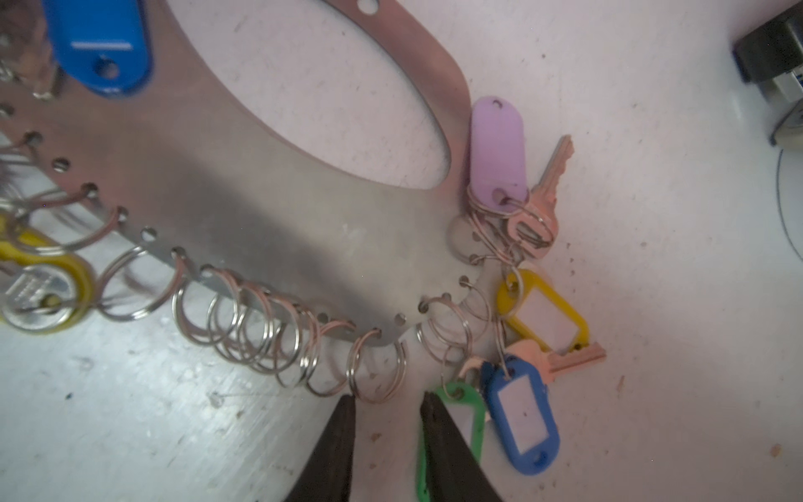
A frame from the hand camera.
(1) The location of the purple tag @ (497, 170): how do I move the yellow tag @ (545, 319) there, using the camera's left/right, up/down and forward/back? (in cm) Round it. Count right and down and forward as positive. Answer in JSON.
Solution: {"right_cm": -2, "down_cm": -6, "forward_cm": 0}
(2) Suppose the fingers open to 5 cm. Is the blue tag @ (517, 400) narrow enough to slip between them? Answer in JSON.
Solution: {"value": true}
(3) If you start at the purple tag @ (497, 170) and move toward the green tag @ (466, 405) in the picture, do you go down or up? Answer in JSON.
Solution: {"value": "down"}
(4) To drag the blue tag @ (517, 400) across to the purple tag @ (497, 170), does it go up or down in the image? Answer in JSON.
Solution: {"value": "up"}
